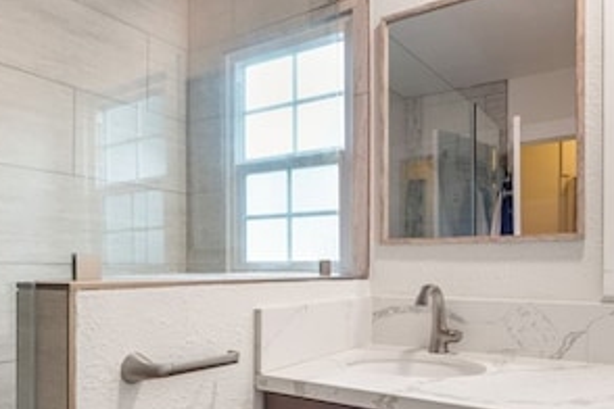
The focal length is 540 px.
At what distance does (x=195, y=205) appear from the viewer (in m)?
1.72

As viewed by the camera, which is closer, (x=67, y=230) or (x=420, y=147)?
(x=67, y=230)

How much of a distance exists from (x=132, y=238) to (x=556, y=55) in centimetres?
126

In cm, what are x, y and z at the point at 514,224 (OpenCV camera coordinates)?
(60, 7, 157)

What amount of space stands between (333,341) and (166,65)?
1040 millimetres

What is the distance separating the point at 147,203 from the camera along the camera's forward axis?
1.61m

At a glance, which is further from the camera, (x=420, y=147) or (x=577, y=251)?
(x=420, y=147)

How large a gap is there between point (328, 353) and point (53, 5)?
1.27 metres

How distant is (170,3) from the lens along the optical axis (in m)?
1.86

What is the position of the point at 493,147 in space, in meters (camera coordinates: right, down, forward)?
(0.54, -0.16, 1.61)

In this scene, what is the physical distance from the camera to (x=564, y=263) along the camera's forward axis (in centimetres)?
148

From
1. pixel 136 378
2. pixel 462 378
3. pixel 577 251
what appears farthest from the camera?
pixel 577 251

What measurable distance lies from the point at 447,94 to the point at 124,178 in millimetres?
1015

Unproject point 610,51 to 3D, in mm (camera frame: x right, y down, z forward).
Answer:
(793, -390, 1468)

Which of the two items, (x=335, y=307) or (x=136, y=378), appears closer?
(x=136, y=378)

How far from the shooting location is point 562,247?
1.49 meters

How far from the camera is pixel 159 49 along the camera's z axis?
5.98 feet

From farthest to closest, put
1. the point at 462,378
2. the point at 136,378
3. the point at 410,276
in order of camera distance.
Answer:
1. the point at 410,276
2. the point at 462,378
3. the point at 136,378

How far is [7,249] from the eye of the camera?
1450 mm

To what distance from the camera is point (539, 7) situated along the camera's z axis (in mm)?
1600

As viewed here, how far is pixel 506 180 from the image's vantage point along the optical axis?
159cm

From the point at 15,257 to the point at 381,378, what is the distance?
101 cm

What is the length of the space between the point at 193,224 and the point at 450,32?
0.99 m
